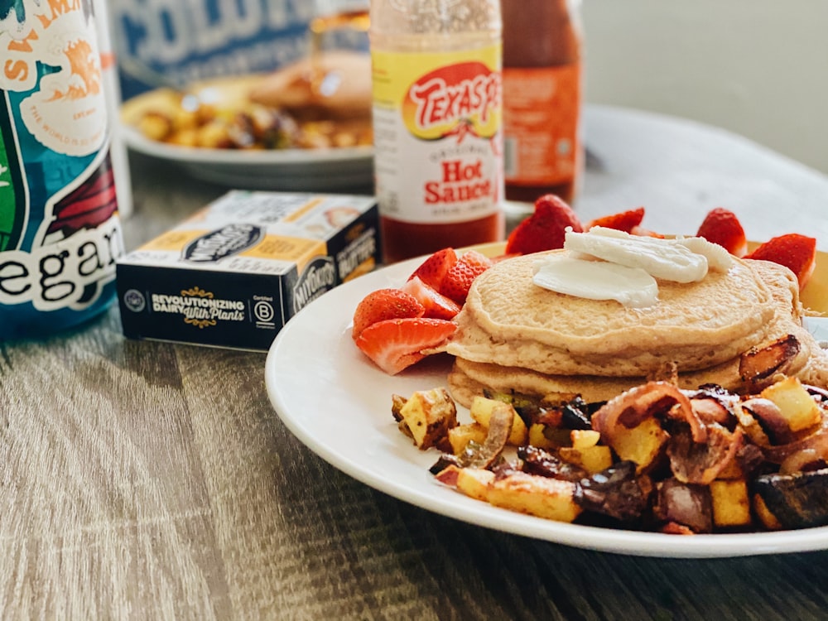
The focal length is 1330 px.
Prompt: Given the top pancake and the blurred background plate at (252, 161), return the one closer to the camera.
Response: the top pancake

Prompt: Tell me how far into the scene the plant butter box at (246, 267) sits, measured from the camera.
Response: 0.591 m

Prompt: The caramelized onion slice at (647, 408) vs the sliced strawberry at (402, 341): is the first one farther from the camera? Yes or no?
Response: no

